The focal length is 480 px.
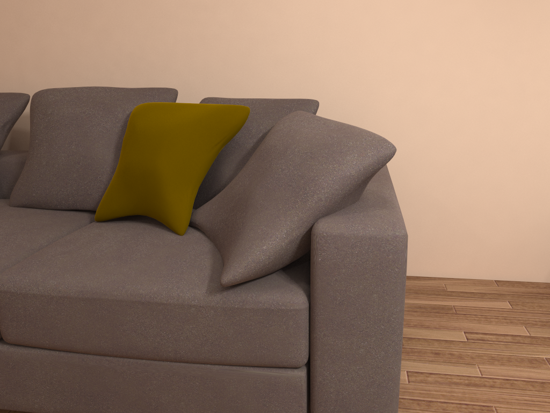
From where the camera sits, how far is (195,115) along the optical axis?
1.88 metres

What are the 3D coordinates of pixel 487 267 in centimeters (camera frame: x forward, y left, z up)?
(270, -121, -35)

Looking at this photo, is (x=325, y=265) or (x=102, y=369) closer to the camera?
(x=325, y=265)

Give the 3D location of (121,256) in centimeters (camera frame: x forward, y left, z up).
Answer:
(162, 52, -17)

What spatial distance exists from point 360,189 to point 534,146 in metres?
1.53

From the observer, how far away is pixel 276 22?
254cm

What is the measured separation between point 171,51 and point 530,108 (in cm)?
194

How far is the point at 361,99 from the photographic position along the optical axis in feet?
8.43

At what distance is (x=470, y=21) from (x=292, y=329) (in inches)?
73.7

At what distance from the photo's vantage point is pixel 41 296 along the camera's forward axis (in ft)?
4.85

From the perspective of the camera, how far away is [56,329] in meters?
1.50

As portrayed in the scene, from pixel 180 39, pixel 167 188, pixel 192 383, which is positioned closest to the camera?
pixel 192 383

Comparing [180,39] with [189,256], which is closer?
[189,256]

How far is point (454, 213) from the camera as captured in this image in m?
2.65

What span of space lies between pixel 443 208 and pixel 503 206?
0.31m

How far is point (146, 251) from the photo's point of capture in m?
1.64

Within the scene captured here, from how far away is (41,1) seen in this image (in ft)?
8.90

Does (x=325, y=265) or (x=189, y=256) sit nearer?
(x=325, y=265)

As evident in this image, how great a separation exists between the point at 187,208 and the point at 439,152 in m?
1.48

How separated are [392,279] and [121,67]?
213 centimetres

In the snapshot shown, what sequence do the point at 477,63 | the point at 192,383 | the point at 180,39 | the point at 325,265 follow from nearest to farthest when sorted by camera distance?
the point at 325,265, the point at 192,383, the point at 477,63, the point at 180,39

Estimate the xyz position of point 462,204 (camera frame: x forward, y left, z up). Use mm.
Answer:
(2628, -1033, 13)

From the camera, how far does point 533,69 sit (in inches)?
94.1
